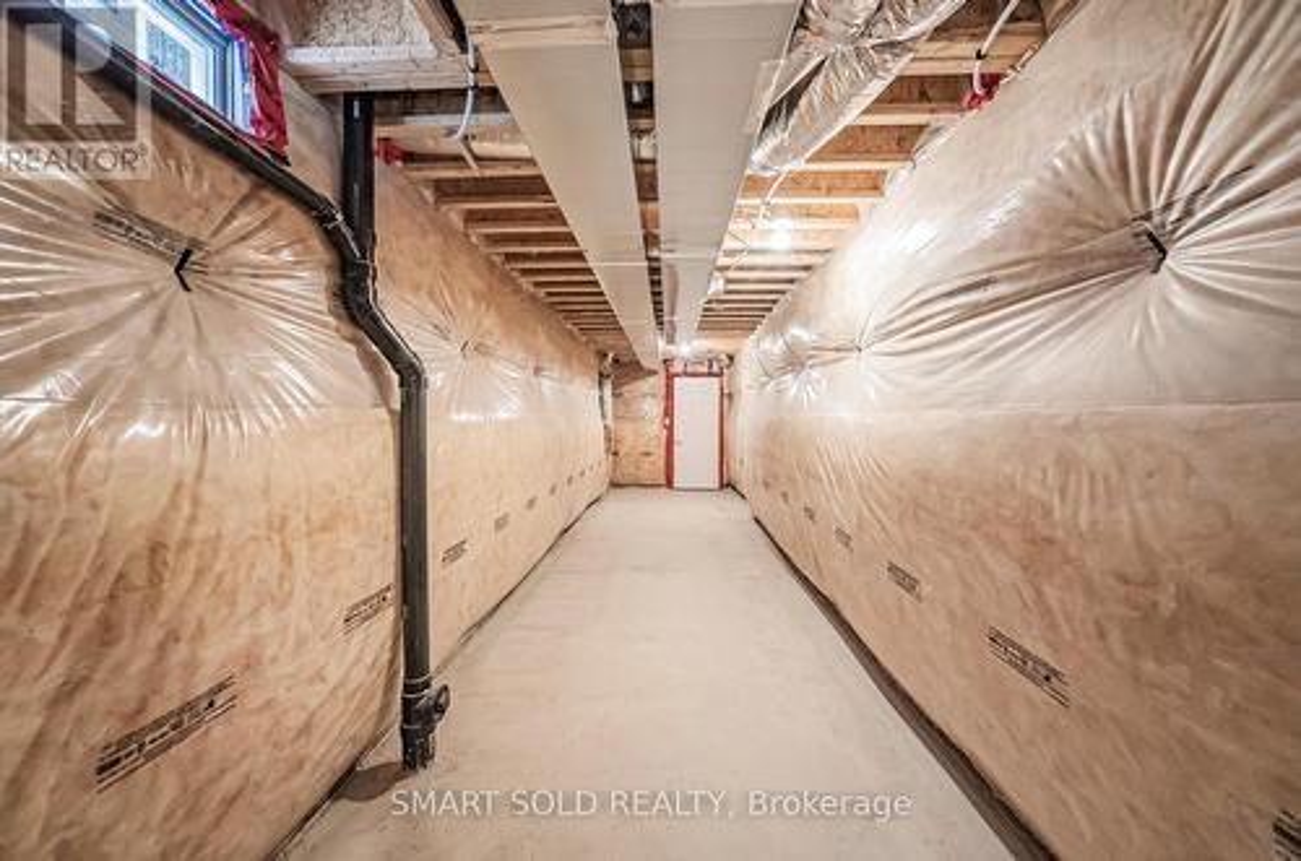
<question>I'd like to know how much farther the black vertical pipe at column 412, row 443 is than the point at column 1206, row 105 from where the camera is. Roughly is fine. Say it as you would aloud.</question>
<answer>ninety-four centimetres</answer>
<question>If I drew a straight line from the point at column 732, row 3 to the black vertical pipe at column 412, row 443, how long would it be? Roughly is fine. Say it as you would aloud.</question>
<answer>one hundred sixty-three centimetres</answer>
<question>depth of the point at column 732, row 3
Roughly is fine. Say it as you would aloud.</question>
<answer>one hundred thirty-three centimetres</answer>
<question>What's the camera's distance to the point at column 1153, row 227? Roughly is fine. Say it as you would aloud.</question>
<answer>one hundred twenty-seven centimetres</answer>
<question>the depth at the point at column 1237, row 1? Roughly is fine. Say it as you would aloud.</question>
<answer>one hundred fourteen centimetres</answer>
<question>Q: distance between the point at column 1237, row 1 and the point at column 1206, row 105? Roughly is fine. Say it as you would aloud.</question>
<answer>eighteen centimetres</answer>
